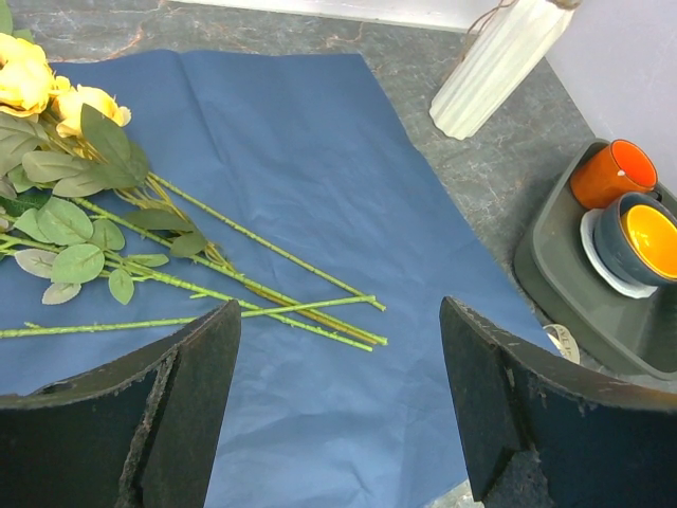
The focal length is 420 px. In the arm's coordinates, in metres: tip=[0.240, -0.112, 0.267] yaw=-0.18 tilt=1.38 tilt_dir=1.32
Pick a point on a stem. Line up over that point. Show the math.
Stem: pixel (161, 180)
Spot straight below the gripper: (244, 406)
Offset right in the picture ≈ -0.108 m
Offset up in the picture ≈ 0.210 m
Picture right, in the arm's axes = (cos(yaw), sin(yaw)) = (cos(-0.18), sin(-0.18)) = (0.984, -0.179)
Picture up, in the arm's axes = (-sin(yaw), cos(yaw)) = (0.179, 0.984)
Move = offset right × picture right + offset up × picture up = -0.108 × (0.984, -0.179) + 0.210 × (0.179, 0.984) = (-0.069, 0.226) m
Goal = tip + move = (0.240, -0.112) + (-0.069, 0.226) = (0.171, 0.114) m
Length of the move = √((-0.069)² + 0.226²) = 0.236 m
Lined up to begin with (within 0.02 m)? 0.236 ≥ 0.02, so no
